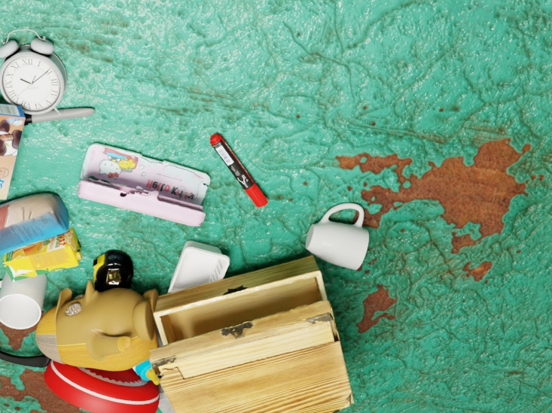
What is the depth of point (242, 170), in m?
1.084
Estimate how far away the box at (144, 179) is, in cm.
108.3
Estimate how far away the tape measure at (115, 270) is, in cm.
118.3
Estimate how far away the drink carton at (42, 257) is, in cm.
114.2
